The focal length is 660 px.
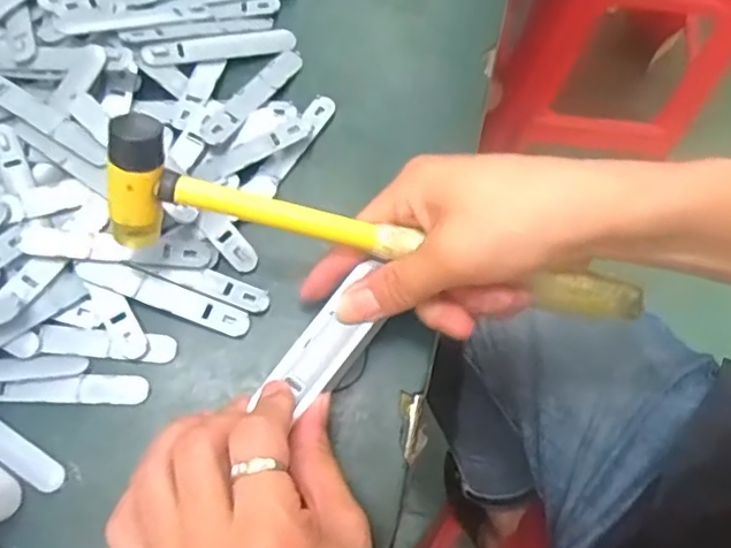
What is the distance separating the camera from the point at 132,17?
39.6 cm

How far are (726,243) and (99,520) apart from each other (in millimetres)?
329

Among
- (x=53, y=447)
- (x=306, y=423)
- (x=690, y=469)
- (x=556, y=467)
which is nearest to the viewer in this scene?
(x=306, y=423)

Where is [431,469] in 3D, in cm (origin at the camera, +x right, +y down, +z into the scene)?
(10.9, 32.4, 109.3)

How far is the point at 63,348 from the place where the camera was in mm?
349

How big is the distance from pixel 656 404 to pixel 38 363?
430 mm

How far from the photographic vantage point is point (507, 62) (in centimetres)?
109.3

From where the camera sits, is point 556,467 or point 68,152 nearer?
point 68,152

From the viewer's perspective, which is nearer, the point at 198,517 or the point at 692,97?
the point at 198,517

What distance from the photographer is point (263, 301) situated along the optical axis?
36.2 cm

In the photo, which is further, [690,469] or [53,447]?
[690,469]

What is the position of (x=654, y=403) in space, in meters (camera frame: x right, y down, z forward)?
(0.223, 0.100, 0.507)

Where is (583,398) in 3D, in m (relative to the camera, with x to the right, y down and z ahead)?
(0.175, 0.100, 0.528)

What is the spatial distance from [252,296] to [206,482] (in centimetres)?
12.8

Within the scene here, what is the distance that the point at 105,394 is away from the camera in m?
0.34

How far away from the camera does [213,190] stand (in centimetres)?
30.7

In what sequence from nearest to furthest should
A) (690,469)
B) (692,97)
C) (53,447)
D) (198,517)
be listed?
(198,517) → (53,447) → (690,469) → (692,97)

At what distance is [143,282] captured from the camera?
1.157ft

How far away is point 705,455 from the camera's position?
1.522 ft

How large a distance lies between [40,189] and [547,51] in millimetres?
882

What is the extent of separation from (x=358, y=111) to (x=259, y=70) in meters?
0.07

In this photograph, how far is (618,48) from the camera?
131.1 cm
